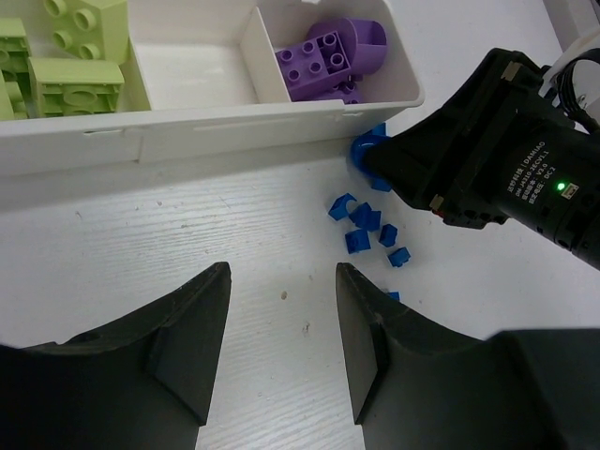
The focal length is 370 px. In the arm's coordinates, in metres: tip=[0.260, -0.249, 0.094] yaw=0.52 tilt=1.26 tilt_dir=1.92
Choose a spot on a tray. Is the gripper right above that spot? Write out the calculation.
Tray: at (188, 127)
Going straight down, the gripper lands at: (225, 299)
Gap right in the picture ≈ -0.040 m
Gap up in the picture ≈ 0.076 m
Picture right, in the arm's axes = (cos(yaw), sin(yaw)) = (cos(0.52), sin(0.52)) = (0.868, 0.497)
Picture up, in the arm's axes = (-sin(yaw), cos(yaw)) = (-0.497, 0.868)
Move = gap right × picture right + gap up × picture up = -0.040 × (0.868, 0.497) + 0.076 × (-0.497, 0.868) = (-0.072, 0.046) m
Goal = tip + move = (0.260, -0.249) + (-0.072, 0.046) = (0.188, -0.203) m
Length of the move = √((-0.072)² + 0.046²) = 0.085 m
Lined up (within 0.02 m)? 0.085 ≥ 0.02, so no
